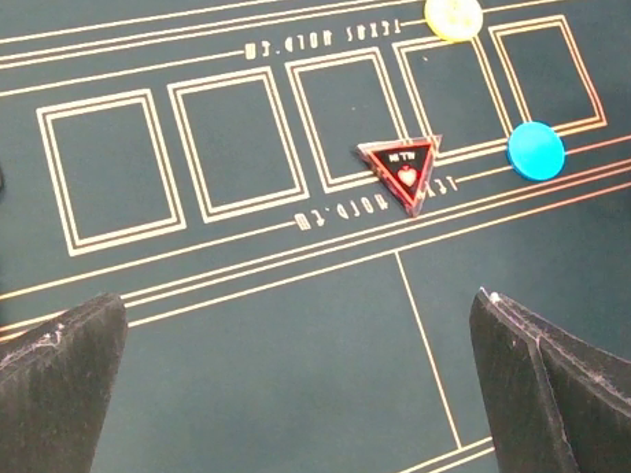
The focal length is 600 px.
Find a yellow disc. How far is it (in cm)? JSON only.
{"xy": [454, 18], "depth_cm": 50.0}
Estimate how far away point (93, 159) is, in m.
0.415
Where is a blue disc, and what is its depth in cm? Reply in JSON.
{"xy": [535, 150], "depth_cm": 48.8}
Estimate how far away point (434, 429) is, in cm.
42.4
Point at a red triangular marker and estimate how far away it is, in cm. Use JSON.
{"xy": [398, 159], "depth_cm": 45.7}
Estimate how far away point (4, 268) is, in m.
0.387
